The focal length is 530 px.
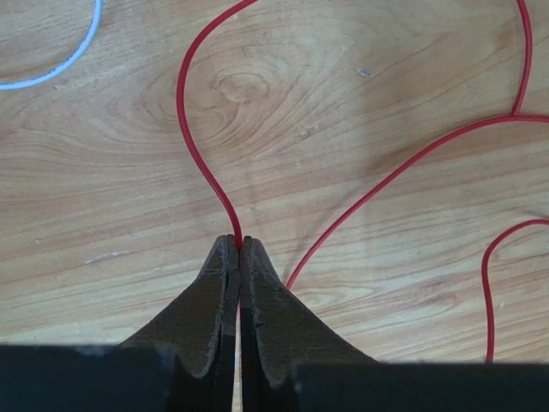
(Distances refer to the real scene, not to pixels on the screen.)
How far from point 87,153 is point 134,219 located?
0.03 metres

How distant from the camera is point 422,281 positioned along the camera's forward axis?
21.2 cm

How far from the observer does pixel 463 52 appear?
0.544 feet

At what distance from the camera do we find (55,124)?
160 mm

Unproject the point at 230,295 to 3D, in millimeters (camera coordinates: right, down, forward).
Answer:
(-9, 17, 101)

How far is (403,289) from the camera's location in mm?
213

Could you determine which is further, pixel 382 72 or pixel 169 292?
pixel 169 292

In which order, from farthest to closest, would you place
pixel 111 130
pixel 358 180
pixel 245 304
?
pixel 358 180 > pixel 111 130 > pixel 245 304

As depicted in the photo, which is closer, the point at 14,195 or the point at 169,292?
the point at 14,195

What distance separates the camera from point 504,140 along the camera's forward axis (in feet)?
0.60

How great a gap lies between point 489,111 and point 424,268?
0.07m

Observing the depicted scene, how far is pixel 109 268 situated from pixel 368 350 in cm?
11.4

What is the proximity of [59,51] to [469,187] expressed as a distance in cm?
14.5

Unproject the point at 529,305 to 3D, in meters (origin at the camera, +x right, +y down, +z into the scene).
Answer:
(0.106, 0.041, 0.226)

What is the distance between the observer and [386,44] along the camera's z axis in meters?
0.16

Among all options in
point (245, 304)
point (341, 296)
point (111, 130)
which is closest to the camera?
point (245, 304)

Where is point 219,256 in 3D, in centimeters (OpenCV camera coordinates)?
(-1.3, 1.2, 12.5)

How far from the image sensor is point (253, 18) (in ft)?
0.50

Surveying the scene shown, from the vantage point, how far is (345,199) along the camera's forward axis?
0.19 metres

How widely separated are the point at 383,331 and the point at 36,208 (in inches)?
5.72

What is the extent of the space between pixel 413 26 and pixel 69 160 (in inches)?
4.58

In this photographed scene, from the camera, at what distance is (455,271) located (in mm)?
212

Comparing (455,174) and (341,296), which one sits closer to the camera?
(455,174)
